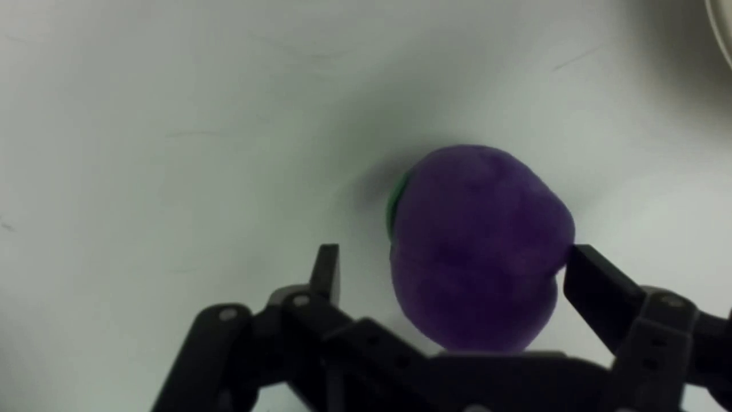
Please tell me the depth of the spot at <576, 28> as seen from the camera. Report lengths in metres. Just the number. 0.181
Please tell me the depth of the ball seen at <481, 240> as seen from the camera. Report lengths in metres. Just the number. 0.139
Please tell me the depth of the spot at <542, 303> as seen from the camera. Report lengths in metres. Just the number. 0.146
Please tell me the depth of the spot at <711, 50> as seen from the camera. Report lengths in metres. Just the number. 0.177
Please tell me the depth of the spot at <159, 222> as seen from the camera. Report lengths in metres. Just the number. 0.220
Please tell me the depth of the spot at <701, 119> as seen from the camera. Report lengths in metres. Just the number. 0.183
